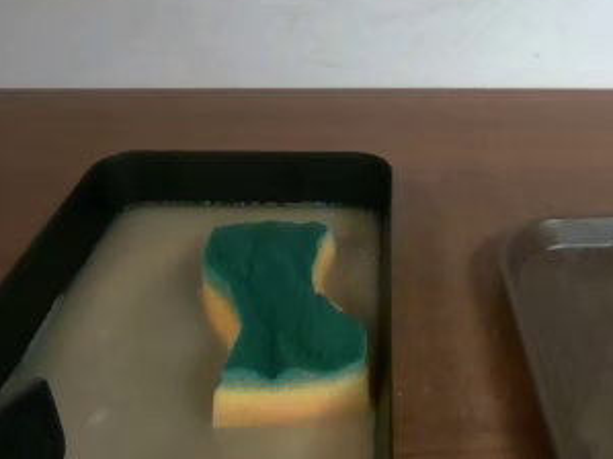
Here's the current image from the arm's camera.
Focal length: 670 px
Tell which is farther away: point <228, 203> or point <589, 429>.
point <228, 203>
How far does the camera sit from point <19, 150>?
53.4 centimetres
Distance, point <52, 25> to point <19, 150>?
13.1 centimetres
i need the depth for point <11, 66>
62.0 centimetres
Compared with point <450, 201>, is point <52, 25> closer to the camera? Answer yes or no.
no
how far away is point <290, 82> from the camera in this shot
60.5 centimetres
